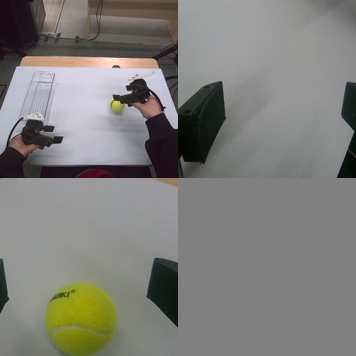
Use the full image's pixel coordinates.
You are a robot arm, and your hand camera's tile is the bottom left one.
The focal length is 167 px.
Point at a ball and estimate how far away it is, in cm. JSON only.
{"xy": [80, 317], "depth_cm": 12.9}
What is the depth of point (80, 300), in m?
0.135
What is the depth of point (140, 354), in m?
0.166
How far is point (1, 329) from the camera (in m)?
0.199
